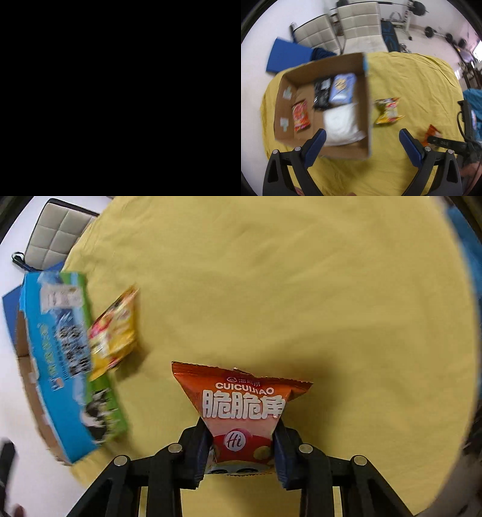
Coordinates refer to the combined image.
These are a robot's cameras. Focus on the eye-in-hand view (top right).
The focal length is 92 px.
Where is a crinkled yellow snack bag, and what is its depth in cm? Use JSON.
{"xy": [389, 111], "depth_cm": 25.6}
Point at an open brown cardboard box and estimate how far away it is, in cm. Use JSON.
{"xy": [317, 117], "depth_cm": 30.9}
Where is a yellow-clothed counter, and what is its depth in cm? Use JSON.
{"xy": [414, 84], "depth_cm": 30.3}
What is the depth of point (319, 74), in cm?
31.2
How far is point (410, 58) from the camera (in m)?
0.333
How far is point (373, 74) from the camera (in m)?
0.331
